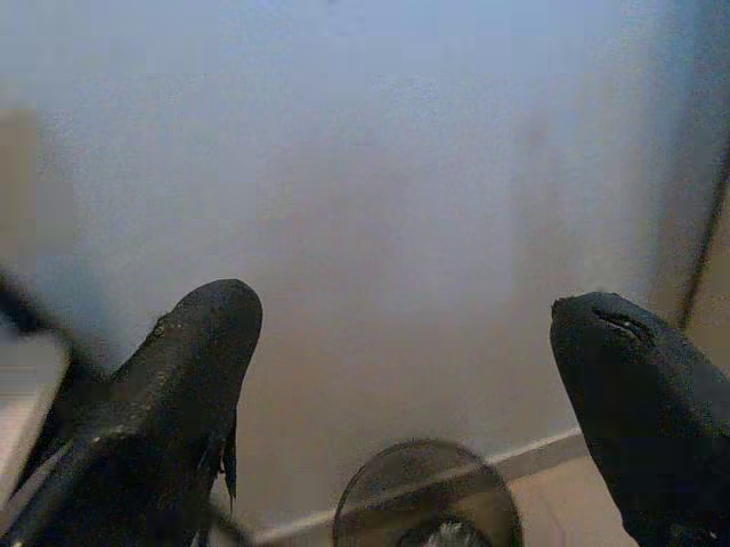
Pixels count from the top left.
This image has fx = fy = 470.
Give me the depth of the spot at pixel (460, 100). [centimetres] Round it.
That's 45 centimetres.
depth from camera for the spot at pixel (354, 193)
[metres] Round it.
Depth: 0.48 metres.
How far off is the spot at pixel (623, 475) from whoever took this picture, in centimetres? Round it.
Close to 8 centimetres.
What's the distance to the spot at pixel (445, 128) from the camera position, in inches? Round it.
Around 18 inches.
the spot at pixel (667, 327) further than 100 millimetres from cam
No
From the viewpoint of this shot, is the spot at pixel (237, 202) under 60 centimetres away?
Yes
